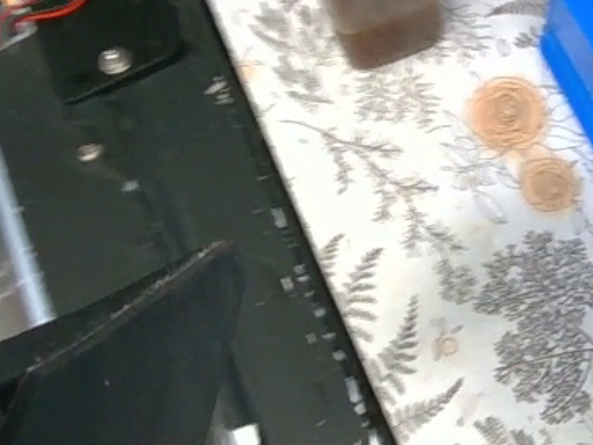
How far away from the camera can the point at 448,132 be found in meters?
0.34

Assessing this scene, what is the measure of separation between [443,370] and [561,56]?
0.16 meters

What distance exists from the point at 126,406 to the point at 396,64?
281 millimetres

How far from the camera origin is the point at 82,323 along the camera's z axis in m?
0.11

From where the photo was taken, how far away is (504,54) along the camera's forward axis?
34.2 centimetres

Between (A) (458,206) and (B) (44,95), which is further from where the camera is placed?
(B) (44,95)

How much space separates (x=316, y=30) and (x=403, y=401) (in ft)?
0.63

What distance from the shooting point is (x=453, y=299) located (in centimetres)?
32.4

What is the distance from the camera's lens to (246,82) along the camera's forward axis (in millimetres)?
375

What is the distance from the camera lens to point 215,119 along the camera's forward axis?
37.4 centimetres

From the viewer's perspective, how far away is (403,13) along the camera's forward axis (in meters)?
0.31

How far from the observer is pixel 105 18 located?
39.4 cm

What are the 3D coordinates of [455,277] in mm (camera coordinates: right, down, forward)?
(75, 26, 326)

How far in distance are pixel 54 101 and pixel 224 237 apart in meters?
0.12

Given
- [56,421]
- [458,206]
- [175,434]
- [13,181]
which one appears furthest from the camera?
[13,181]

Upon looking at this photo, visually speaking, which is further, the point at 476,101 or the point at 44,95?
the point at 44,95

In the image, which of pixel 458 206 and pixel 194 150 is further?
pixel 194 150

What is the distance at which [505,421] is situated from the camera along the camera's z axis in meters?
0.31

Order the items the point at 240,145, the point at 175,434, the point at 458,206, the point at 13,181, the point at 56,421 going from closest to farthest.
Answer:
the point at 56,421
the point at 175,434
the point at 458,206
the point at 240,145
the point at 13,181

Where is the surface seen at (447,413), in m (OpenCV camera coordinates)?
(0.068, 0.085, 0.315)

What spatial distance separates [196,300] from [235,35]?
0.905 ft

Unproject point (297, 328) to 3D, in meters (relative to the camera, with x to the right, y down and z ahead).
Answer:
(0.002, 0.049, 0.340)

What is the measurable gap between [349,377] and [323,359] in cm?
1.5
